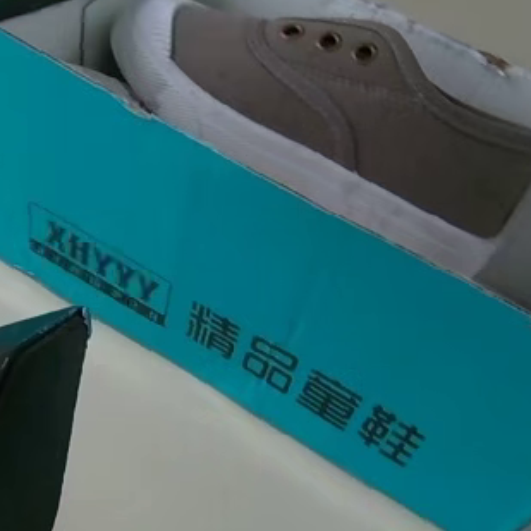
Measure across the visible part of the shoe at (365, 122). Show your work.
True span: about 14.1 cm
Edge pixels: (142, 1), (517, 205)
Span in pixels = sqrt((517 - 142)^2 + (205 - 1)^2) = 427 px
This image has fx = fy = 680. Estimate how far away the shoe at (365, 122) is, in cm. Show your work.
Distance = focal length * true span / span in pixels = 680 * 14.1 / 427 = 22.5 cm
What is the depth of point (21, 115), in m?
0.185
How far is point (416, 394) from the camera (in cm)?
17.2
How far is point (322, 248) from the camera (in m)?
0.161
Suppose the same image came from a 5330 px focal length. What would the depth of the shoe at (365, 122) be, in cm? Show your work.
Distance = focal length * true span / span in pixels = 5330 * 14.1 / 427 = 176.0 cm
